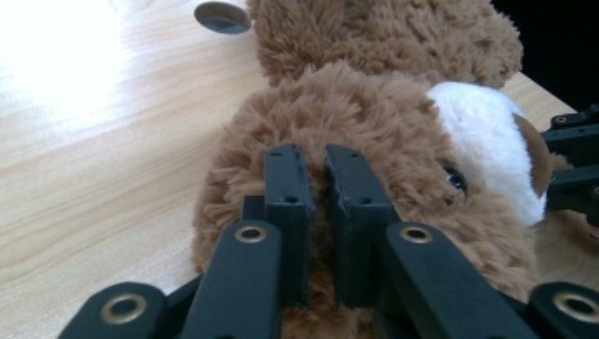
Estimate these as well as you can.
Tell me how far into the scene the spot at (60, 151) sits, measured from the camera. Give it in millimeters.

roughly 204 mm

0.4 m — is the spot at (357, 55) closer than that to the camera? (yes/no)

yes

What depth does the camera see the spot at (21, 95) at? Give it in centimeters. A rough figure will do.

roughly 22 cm

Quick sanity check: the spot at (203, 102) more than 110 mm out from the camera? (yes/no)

yes

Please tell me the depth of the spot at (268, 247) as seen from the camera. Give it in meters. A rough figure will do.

roughly 0.07 m

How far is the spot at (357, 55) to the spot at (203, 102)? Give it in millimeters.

roughly 123 mm

